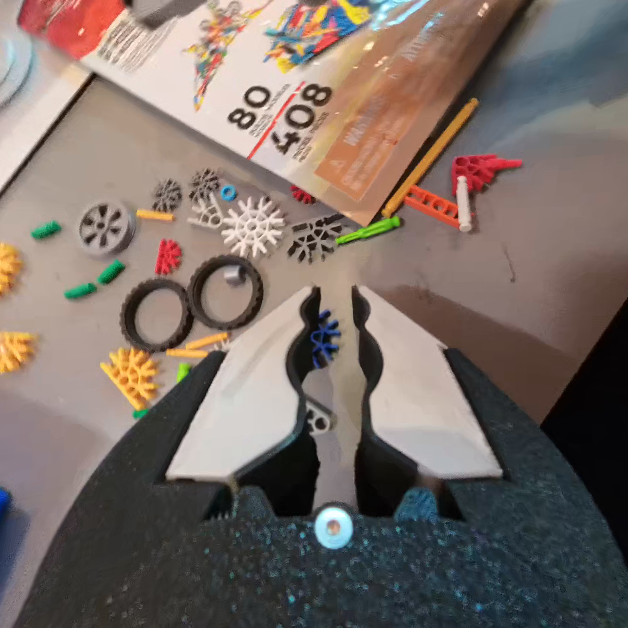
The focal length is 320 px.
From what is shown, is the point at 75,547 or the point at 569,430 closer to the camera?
the point at 75,547

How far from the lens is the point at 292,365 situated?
0.09m

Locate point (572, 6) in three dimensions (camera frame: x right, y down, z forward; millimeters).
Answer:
(157, -185, 187)

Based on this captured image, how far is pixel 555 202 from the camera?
0.543 feet

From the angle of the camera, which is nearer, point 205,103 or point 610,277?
point 610,277

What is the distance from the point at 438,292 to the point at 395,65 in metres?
0.13

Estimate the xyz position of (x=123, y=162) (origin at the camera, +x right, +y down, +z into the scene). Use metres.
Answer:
(-0.127, -0.102, 0.235)

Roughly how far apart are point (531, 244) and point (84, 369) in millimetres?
267

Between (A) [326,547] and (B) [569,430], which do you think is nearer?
(A) [326,547]

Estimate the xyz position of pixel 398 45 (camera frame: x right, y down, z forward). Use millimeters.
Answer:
(50, -154, 186)

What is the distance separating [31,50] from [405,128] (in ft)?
0.95

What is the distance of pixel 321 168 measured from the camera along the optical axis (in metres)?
0.18

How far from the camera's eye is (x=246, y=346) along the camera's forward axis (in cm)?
9.9

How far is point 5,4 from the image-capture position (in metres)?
0.28

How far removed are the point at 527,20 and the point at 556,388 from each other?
221mm

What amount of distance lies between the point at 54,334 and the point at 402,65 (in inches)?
10.37

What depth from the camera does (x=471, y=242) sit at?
0.17m

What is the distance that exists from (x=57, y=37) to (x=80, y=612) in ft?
1.18

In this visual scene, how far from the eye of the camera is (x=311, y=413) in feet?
0.56

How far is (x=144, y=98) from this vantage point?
0.755ft

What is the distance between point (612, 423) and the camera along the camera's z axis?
0.466ft

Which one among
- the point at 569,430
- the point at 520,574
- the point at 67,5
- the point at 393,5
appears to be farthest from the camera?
the point at 67,5

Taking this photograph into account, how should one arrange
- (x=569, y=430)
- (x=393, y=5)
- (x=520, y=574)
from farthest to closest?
(x=393, y=5)
(x=569, y=430)
(x=520, y=574)
